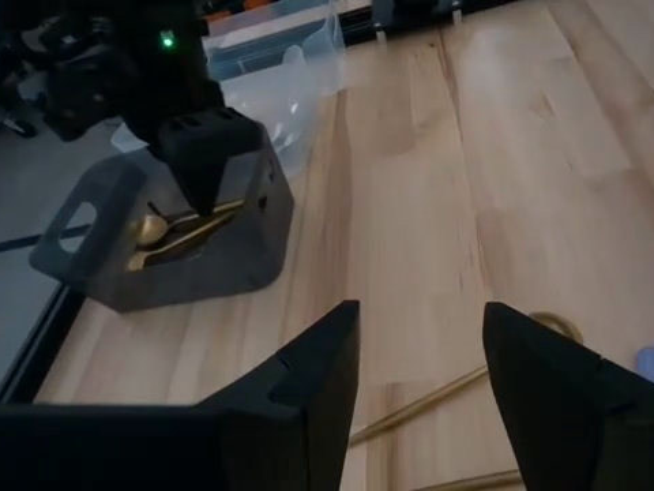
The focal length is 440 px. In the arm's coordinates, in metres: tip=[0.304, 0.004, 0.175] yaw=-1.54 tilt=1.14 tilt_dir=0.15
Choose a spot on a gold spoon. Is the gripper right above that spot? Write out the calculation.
Gold spoon: at (156, 227)
Going straight down, the gripper lands: below the picture
Gap right in the picture ≈ -0.298 m
Gap up in the picture ≈ 0.269 m
Picture right, in the arm's axes = (cos(yaw), sin(yaw)) = (cos(-1.54), sin(-1.54)) = (0.031, -1.000)
Picture up, in the arm's axes = (-sin(yaw), cos(yaw)) = (1.000, 0.031)
Move = gap right · picture right + gap up · picture up = -0.298 · (0.031, -1.000) + 0.269 · (1.000, 0.031) = (0.260, 0.306) m
New position = tip + move = (0.304, 0.004) + (0.260, 0.306) = (0.564, 0.310) m
Length of the move = √(0.260² + 0.306²) = 0.402 m
Lined up (within 0.02 m)? 0.402 ≥ 0.02, so no
